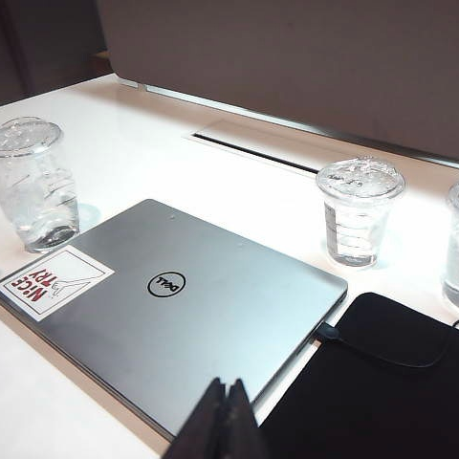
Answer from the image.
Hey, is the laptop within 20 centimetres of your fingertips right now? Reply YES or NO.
NO.
